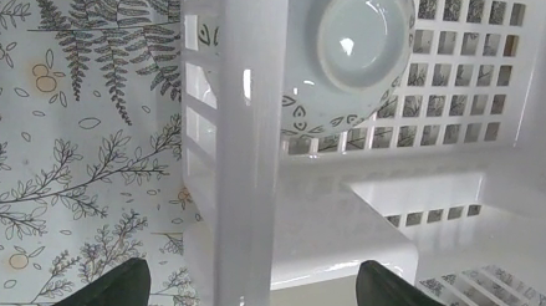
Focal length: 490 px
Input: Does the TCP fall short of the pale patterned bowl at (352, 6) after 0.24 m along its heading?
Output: No.
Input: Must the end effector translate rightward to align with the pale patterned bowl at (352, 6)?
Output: Yes.
